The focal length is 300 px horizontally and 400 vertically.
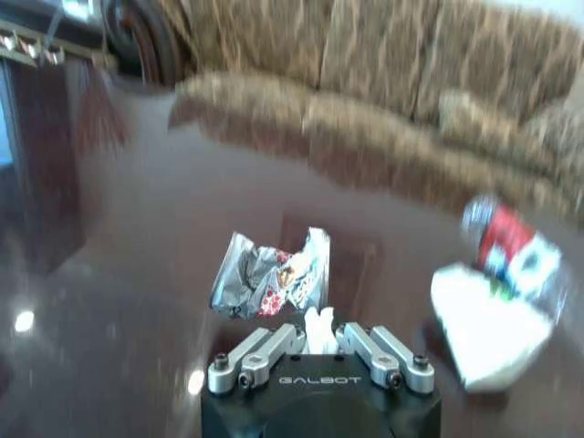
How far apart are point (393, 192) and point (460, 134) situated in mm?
833

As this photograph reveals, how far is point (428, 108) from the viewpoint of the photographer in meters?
1.59

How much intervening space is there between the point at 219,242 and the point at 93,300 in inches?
5.65

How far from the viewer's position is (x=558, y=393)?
31.6cm

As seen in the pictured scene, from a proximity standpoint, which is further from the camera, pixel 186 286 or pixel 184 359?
pixel 186 286

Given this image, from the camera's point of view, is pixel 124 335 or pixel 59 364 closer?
pixel 59 364

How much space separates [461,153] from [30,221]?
135.4 cm

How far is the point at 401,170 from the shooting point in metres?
0.77

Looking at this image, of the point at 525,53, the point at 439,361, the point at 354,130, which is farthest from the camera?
the point at 525,53

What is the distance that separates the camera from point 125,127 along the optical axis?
572mm

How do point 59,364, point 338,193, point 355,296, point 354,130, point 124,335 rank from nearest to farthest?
point 59,364 → point 124,335 → point 355,296 → point 338,193 → point 354,130

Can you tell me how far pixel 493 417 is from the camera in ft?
0.91

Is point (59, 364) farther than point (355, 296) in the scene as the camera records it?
No

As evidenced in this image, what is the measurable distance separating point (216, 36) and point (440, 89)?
3.756 ft

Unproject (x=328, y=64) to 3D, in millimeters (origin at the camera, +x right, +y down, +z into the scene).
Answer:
(175, -645, 1615)

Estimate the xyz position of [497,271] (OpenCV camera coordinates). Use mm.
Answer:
(311, 57, 458)

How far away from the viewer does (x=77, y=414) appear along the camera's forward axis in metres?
0.20

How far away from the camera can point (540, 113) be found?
150.9 centimetres

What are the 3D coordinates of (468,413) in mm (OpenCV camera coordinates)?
(159, 133, 273)

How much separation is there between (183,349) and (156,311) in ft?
0.15

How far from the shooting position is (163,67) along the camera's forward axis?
1185mm

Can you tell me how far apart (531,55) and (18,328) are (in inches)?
79.49

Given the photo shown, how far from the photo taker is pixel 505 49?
151.0cm
